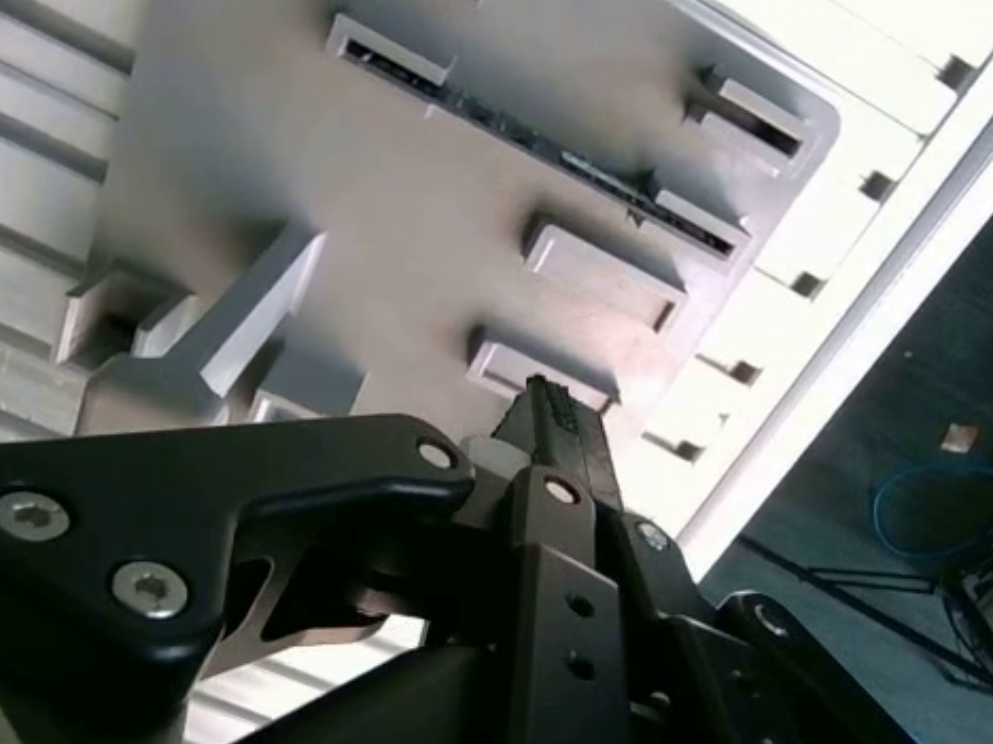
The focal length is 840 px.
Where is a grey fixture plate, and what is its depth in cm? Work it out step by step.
Location: (253, 132)
Opposite edges: (102, 193), (778, 219)
Apparent size = √((778 − 102)² + (219 − 193)²) = 676 px
Physical size ≈ 23.8 cm
Depth = focal length × physical size ÷ apparent size = 840 × 23.8 ÷ 676 = 29.6 cm
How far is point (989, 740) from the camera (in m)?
1.608
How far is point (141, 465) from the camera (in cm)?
8.9
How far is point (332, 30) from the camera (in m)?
0.243
